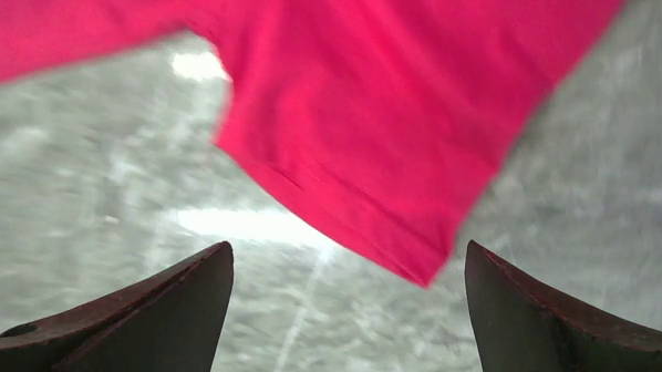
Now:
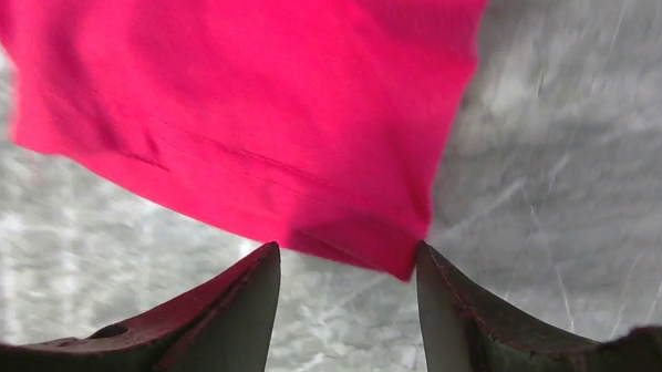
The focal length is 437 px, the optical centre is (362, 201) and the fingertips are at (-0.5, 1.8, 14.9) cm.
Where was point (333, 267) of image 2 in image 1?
[379, 274]
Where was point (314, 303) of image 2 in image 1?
[362, 300]
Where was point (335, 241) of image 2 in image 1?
[390, 255]
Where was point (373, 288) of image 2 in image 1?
[403, 293]
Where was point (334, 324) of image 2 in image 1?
[372, 317]
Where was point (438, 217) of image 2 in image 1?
[453, 251]
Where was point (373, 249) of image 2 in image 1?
[412, 264]
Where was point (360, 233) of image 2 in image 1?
[403, 254]
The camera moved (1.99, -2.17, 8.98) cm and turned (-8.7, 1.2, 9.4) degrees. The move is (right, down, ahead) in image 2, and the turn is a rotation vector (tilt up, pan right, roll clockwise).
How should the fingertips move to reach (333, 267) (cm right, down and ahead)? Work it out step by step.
In image 1: (379, 274)
Lens distortion: small
With the camera's turn undone = (379, 274) rotated by (8.7, -1.2, -9.4) degrees = (376, 204)
Shift in y = 204 - 267 = -63 px
Pixels from centre = 204 - 201 = 3 px
Depth = (focal length × move down - pixels from centre × move ahead) / shift = (437 × (-2.17) - 3 × 8.98) / (-63) = (-948.29 - 26.94) / (-63) = -975.23 / (-63) = 15.5 cm
Right of the camera = (x - centre x) × depth / focal length = (333 - 362) × 15.5 / 437 = -1.0 cm
Down from the camera = (y - centre y) × depth / focal length = (267 - 201) × 15.5 / 437 = 2.3 cm
From the fingertips = (right, down, depth) - fingertips = (-1.0, 2.3, 15.5) - (-0.5, 1.8, 14.9) = (-0.5, 0.5, 0.6) cm
Between the fingers? yes
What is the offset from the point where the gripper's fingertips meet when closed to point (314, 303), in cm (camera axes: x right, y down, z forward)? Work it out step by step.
In image 1: (362, 300)
Lens distortion: small
With the camera's turn undone = (362, 300) rotated by (8.7, -1.2, -9.4) degrees = (363, 232)
Shift in y = 232 - 303 = -71 px
Pixels from centre = 232 - 201 = 31 px
Depth = (focal length × move down - pixels from centre × move ahead) / shift = (437 × (-2.17) - 31 × 8.98) / (-71) = (-948.29 - 278.38) / (-71) = -1226.67 / (-71) = 17.3 cm
Right of the camera = (x - centre x) × depth / focal length = (314 - 362) × 17.3 / 437 = -1.9 cm
Down from the camera = (y - centre y) × depth / focal length = (303 - 201) × 17.3 / 437 = 4.0 cm
From the fingertips = (right, down, depth) - fingertips = (-1.9, 4.0, 17.3) - (-0.5, 1.8, 14.9) = (-1.4, 2.2, 2.4) cm
Between the fingers? no
